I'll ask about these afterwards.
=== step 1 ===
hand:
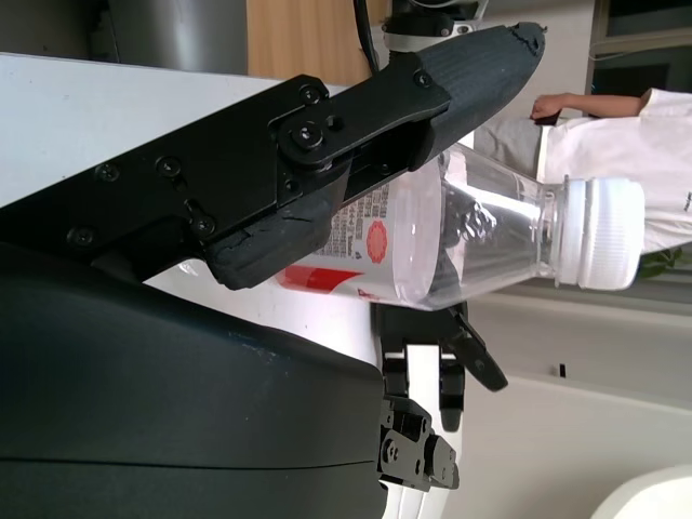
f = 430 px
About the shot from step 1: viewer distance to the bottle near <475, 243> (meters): 0.12
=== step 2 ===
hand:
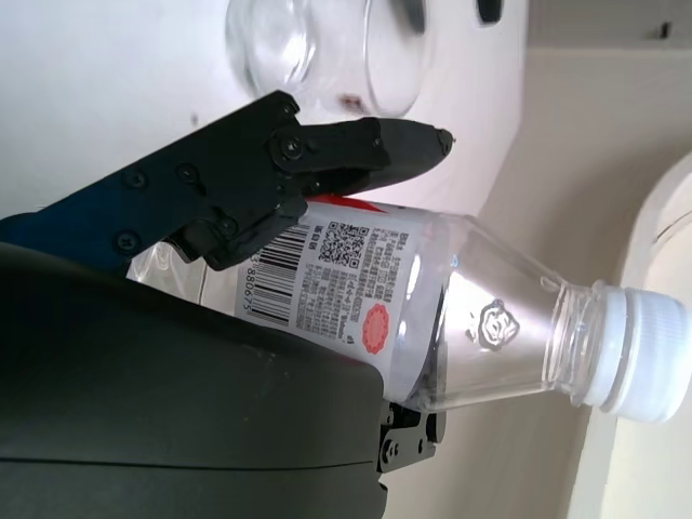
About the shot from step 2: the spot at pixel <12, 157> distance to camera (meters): 0.14
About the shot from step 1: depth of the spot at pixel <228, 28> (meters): 0.29
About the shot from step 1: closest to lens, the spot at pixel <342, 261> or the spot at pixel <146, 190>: spot at pixel <146, 190>
